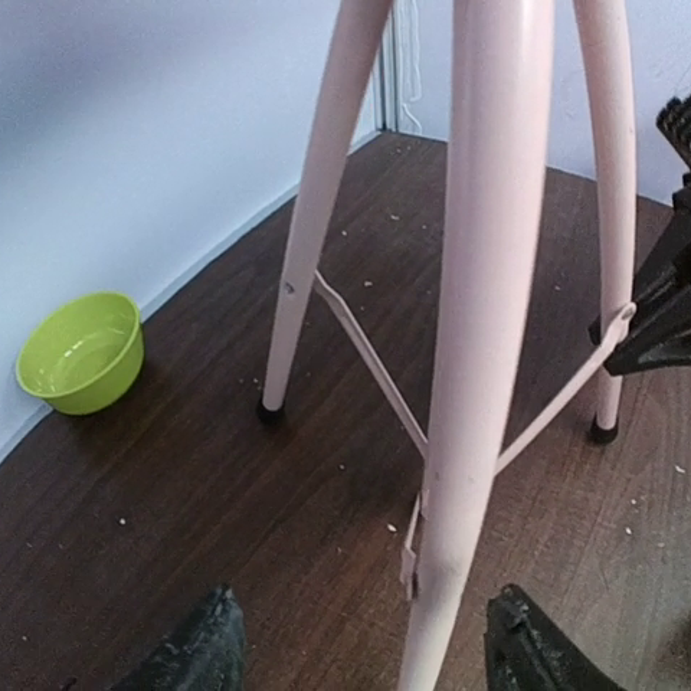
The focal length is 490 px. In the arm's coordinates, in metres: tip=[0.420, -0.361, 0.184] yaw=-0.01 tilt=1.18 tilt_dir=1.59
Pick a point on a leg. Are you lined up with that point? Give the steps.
Leg: pixel (501, 236)
Going straight down, the gripper lands at: (390, 684)
Error right in the picture ≈ 0.028 m
Error up in the picture ≈ 0.041 m
Picture right, in the arm's axes = (cos(yaw), sin(yaw)) = (cos(-0.01), sin(-0.01)) = (1.000, -0.010)
Picture up, in the arm's axes = (-sin(yaw), cos(yaw)) = (0.010, 1.000)
Move = error right × picture right + error up × picture up = 0.028 × (1.000, -0.010) + 0.041 × (0.010, 1.000) = (0.028, 0.041) m
New position = tip + move = (0.420, -0.361) + (0.028, 0.041) = (0.448, -0.320) m
Length of the move = √(0.028² + 0.041²) = 0.050 m
Lined up (within 0.02 m)? 0.050 ≥ 0.02, so no
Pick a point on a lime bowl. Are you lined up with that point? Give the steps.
Lime bowl: pixel (79, 360)
Going straight down, the gripper lands at: (390, 684)
Error right in the picture ≈ -0.254 m
Error up in the picture ≈ 0.225 m
Picture right, in the arm's axes = (cos(yaw), sin(yaw)) = (cos(-0.01), sin(-0.01)) = (1.000, -0.010)
Picture up, in the arm's axes = (-sin(yaw), cos(yaw)) = (0.010, 1.000)
Move = error right × picture right + error up × picture up = -0.254 × (1.000, -0.010) + 0.225 × (0.010, 1.000) = (-0.252, 0.228) m
New position = tip + move = (0.420, -0.361) + (-0.252, 0.228) = (0.168, -0.133) m
Length of the move = √((-0.252)² + 0.228²) = 0.340 m
Lined up (within 0.02 m)? 0.340 ≥ 0.02, so no
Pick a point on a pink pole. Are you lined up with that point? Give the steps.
Pink pole: pixel (621, 233)
Going straight down, the gripper lands at: (390, 684)
Error right in the picture ≈ 0.103 m
Error up in the picture ≈ 0.127 m
Picture right, in the arm's axes = (cos(yaw), sin(yaw)) = (cos(-0.01), sin(-0.01)) = (1.000, -0.010)
Picture up, in the arm's axes = (-sin(yaw), cos(yaw)) = (0.010, 1.000)
Move = error right × picture right + error up × picture up = 0.103 × (1.000, -0.010) + 0.127 × (0.010, 1.000) = (0.104, 0.126) m
New position = tip + move = (0.420, -0.361) + (0.104, 0.126) = (0.524, -0.235) m
Length of the move = √(0.104² + 0.126²) = 0.163 m
Lined up (within 0.02 m)? 0.163 ≥ 0.02, so no
